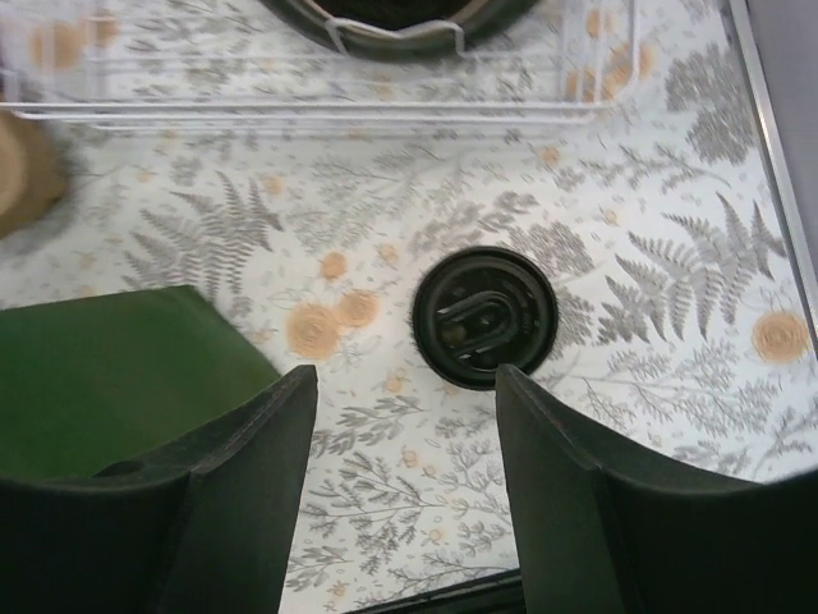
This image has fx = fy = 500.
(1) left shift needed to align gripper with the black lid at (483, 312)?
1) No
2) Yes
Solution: 1)
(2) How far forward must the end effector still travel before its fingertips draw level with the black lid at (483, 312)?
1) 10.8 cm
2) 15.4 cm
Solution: 1)
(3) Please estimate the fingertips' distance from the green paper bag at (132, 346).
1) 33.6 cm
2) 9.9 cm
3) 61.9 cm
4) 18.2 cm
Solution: 4)
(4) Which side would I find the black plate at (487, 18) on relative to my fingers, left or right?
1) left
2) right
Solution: 2)
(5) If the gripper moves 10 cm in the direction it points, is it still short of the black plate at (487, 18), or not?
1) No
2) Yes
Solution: 2)
